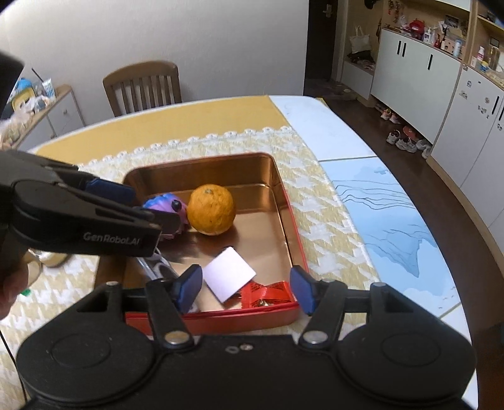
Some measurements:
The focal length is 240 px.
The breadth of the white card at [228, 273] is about 43 millimetres.
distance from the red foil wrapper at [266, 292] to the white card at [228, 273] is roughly 41 millimetres
